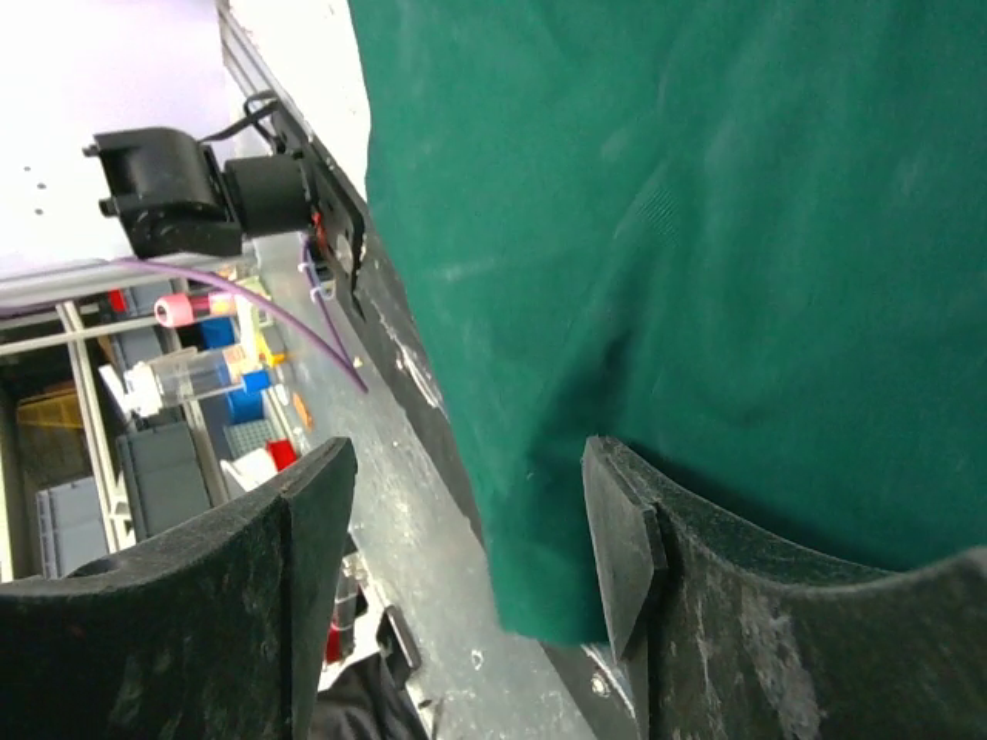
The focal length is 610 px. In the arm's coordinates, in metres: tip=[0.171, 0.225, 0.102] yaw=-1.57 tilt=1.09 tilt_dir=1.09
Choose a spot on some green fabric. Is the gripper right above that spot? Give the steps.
Green fabric: at (683, 230)
Spot straight below the gripper: (532, 426)
Gap right in the picture ≈ 0.034 m
Gap up in the picture ≈ 0.057 m
Picture right, in the arm's axes = (cos(yaw), sin(yaw)) = (cos(-1.57), sin(-1.57)) = (0.001, -1.000)
Picture up, in the arm's axes = (-sin(yaw), cos(yaw)) = (1.000, 0.001)
Move = gap right × picture right + gap up × picture up = 0.034 × (0.001, -1.000) + 0.057 × (1.000, 0.001) = (0.057, -0.034) m
Goal = tip + move = (0.171, 0.225) + (0.057, -0.034) = (0.228, 0.191) m
Length of the move = √(0.057² + (-0.034)²) = 0.066 m
Lined up (within 0.02 m)? 0.066 ≥ 0.02, so no
